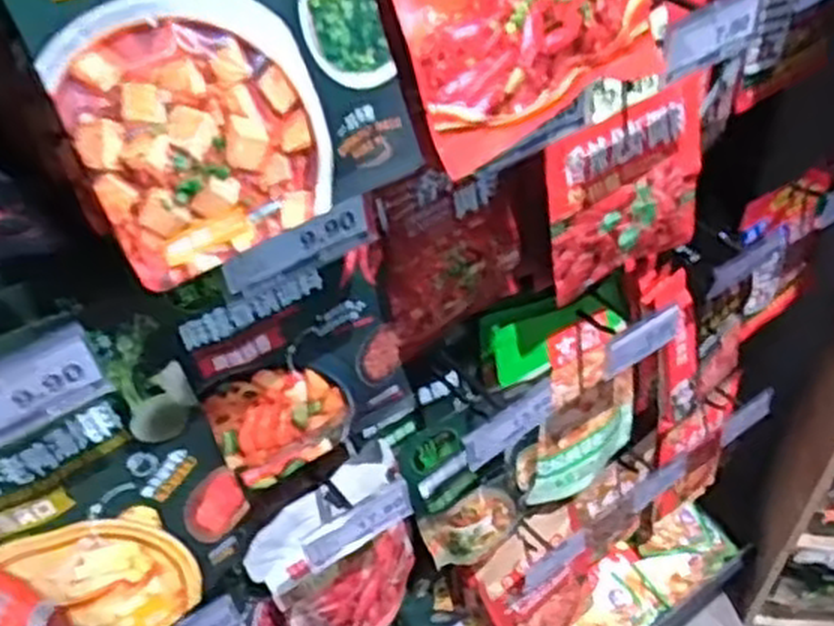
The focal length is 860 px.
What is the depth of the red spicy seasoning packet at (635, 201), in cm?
77.2
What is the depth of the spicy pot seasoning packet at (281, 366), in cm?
64.2
